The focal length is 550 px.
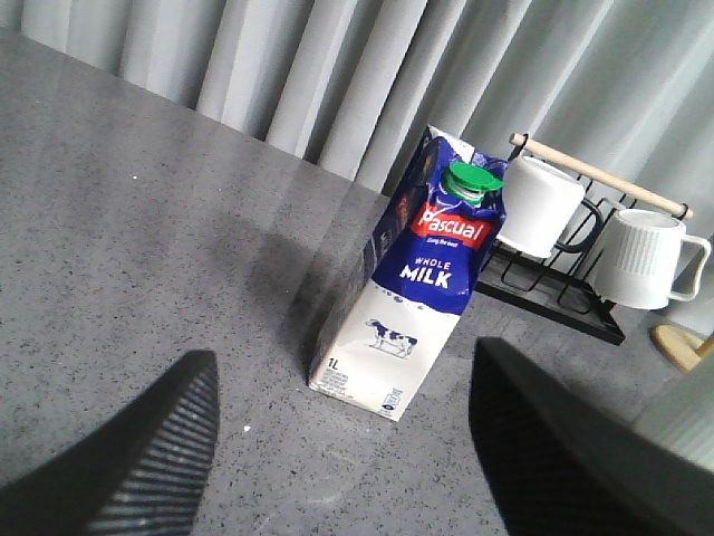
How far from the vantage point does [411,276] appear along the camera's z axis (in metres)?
0.347

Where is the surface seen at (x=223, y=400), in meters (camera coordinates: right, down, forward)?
(-0.089, 0.104, 0.365)

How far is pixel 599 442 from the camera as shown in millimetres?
76

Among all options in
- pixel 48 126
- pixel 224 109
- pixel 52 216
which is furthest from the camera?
pixel 224 109

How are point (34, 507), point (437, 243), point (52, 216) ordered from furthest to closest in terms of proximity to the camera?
point (52, 216) > point (437, 243) > point (34, 507)

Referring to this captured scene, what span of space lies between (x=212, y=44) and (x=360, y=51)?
205 millimetres

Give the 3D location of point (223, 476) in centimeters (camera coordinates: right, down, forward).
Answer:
(-7.8, 13.5, 31.9)

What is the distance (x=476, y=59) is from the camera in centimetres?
73.2

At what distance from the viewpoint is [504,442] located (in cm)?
9.7

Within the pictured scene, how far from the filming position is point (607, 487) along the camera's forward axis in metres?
0.068

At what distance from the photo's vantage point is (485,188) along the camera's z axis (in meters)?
0.336

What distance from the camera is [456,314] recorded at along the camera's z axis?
1.200 feet

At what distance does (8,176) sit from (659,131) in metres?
0.776

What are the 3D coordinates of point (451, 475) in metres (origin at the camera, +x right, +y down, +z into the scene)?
(0.067, 0.166, 0.395)

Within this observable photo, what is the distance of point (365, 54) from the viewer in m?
0.730

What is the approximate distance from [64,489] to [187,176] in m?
0.566

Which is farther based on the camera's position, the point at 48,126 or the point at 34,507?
the point at 48,126

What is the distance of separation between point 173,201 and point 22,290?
193mm

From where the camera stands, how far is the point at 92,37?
75.9 centimetres

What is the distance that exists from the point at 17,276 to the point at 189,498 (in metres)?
0.360

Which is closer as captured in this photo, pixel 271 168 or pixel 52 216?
pixel 52 216

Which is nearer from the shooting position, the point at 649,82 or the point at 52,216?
the point at 52,216

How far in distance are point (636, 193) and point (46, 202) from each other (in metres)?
0.637
